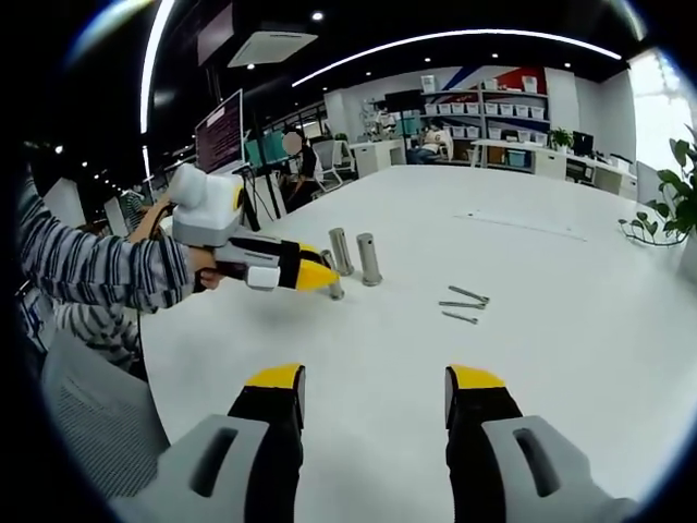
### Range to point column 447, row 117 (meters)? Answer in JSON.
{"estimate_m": 4.097}

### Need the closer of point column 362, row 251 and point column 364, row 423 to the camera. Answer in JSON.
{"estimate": "point column 364, row 423"}

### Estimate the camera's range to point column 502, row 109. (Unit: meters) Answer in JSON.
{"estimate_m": 3.215}

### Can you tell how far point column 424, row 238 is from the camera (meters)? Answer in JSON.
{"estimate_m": 0.380}

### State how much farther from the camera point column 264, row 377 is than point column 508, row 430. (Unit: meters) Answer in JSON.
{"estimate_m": 0.040}

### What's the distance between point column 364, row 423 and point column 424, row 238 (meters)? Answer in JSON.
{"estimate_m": 0.305}

